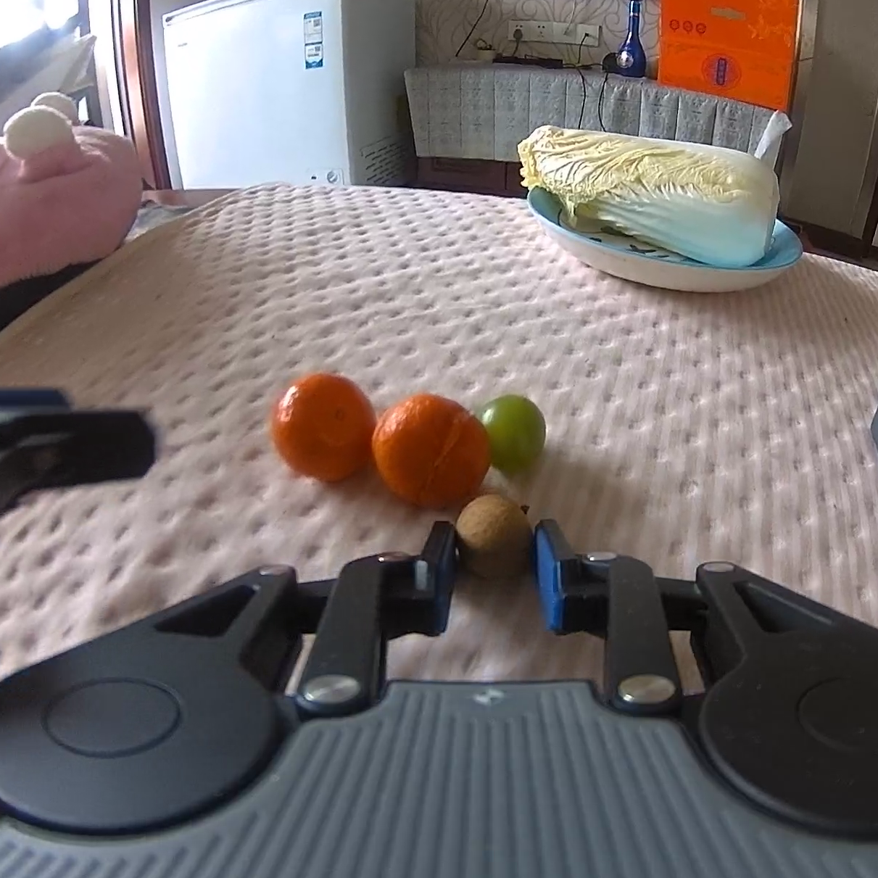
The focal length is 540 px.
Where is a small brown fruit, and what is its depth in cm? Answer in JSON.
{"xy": [494, 547], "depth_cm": 13.9}
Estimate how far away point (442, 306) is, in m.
0.30
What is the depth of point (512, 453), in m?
0.19
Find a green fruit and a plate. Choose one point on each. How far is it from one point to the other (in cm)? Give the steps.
Green fruit: pixel (515, 433), depth ≈ 18.9 cm
Plate: pixel (664, 273), depth ≈ 29.6 cm
Gap in the image plane ≈ 12.6 cm
Depth gap = 29.6 - 18.9 = 10.7 cm
Total distance = √(gap in the image plane² + depth gap²) = √(12.6² + 10.7²) = 16.5 cm
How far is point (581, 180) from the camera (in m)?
0.35
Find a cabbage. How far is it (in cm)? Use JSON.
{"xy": [649, 183], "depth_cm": 32.4}
